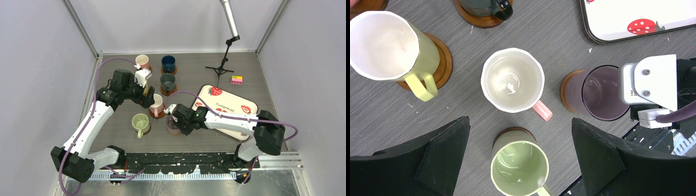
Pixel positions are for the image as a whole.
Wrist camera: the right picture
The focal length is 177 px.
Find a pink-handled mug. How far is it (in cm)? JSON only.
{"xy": [513, 80], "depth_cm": 33.7}
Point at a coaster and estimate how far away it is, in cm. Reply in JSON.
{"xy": [563, 92], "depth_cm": 35.1}
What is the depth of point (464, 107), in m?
0.34
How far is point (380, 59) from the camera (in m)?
0.25
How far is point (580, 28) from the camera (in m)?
0.36
